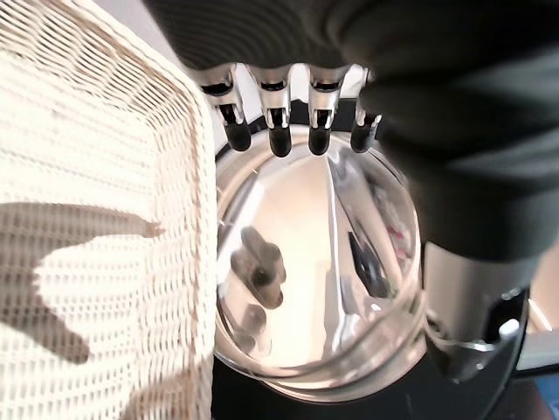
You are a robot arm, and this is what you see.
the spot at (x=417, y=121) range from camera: 5cm.
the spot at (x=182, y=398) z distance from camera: 20cm.
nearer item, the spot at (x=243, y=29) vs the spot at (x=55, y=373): The spot at (x=243, y=29).
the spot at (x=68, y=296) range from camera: 19cm.
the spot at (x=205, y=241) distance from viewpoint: 23cm.
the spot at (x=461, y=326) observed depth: 7cm.
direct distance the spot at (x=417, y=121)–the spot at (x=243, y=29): 5cm.
